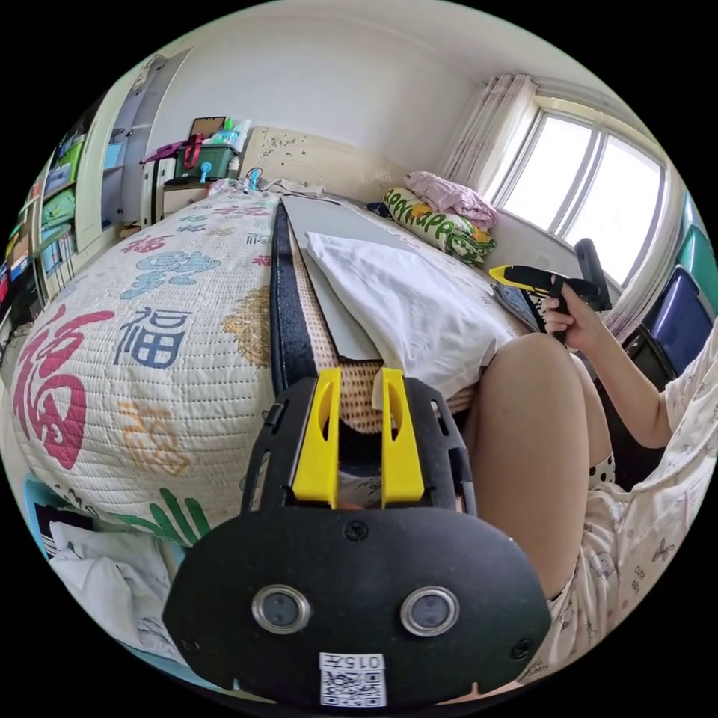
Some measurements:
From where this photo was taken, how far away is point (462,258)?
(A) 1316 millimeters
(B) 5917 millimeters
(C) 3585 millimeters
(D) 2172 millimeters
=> (D)
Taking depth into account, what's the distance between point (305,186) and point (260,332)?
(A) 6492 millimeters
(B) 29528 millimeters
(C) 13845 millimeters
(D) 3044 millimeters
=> (D)
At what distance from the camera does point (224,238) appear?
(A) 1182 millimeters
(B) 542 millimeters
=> (B)
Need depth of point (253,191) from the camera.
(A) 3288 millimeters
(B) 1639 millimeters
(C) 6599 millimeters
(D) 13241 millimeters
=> (B)
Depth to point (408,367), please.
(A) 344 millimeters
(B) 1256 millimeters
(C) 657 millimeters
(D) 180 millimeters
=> (A)
